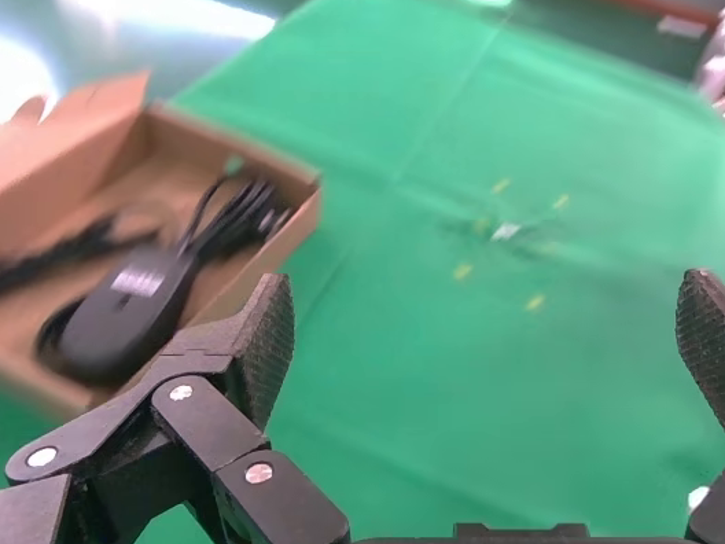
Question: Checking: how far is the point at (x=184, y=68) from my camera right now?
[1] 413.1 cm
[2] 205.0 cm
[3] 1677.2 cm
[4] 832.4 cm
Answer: 2

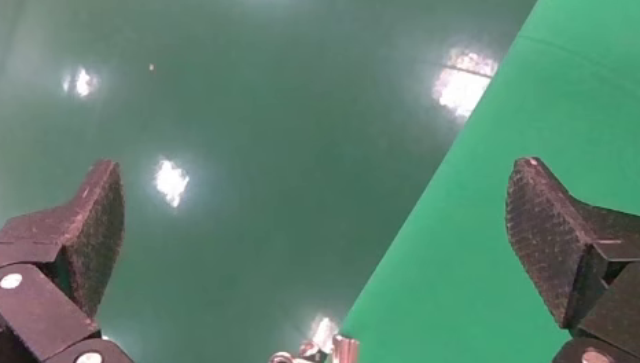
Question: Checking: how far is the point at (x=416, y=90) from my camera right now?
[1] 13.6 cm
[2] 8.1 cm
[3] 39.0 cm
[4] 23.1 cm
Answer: 3

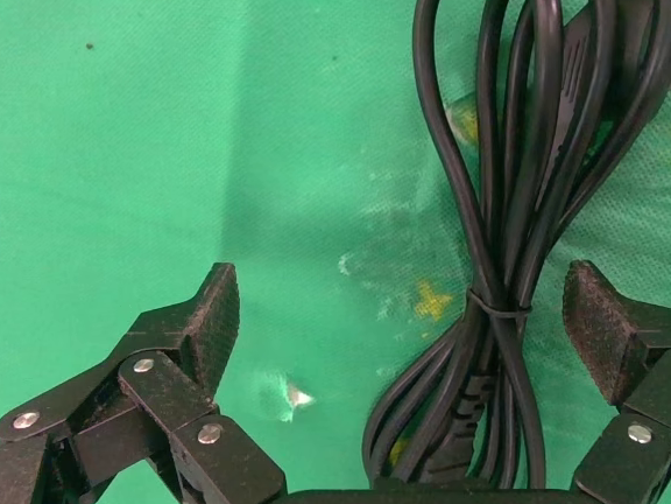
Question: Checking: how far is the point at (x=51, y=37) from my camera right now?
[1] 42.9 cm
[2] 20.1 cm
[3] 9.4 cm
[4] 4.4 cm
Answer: 2

